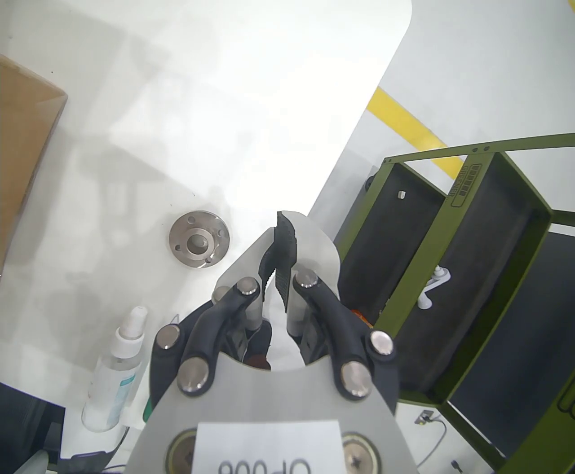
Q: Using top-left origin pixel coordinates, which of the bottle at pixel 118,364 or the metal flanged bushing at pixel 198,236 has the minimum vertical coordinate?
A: the metal flanged bushing
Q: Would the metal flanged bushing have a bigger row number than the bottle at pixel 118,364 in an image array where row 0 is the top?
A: no
